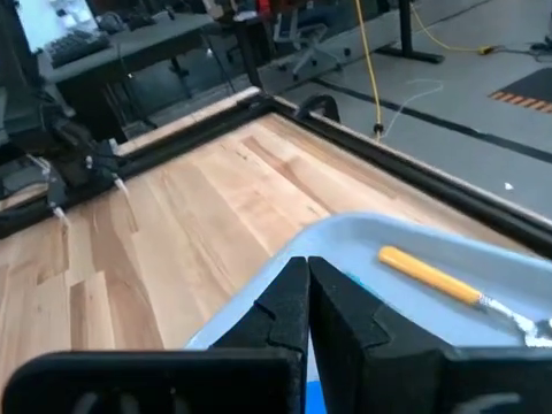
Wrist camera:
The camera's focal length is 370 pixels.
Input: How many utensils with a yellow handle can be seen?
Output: There is one utensil with a yellow handle.
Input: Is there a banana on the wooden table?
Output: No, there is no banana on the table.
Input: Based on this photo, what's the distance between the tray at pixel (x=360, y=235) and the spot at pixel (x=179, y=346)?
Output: 20.8 cm
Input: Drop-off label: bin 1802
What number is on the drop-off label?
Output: Bin 1802.
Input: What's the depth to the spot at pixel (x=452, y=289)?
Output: 30.8 cm
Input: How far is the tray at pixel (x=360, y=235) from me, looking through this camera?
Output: 39.0 cm
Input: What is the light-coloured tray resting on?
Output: The wooden tabletop.
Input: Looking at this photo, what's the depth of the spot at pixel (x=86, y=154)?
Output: 61.7 cm
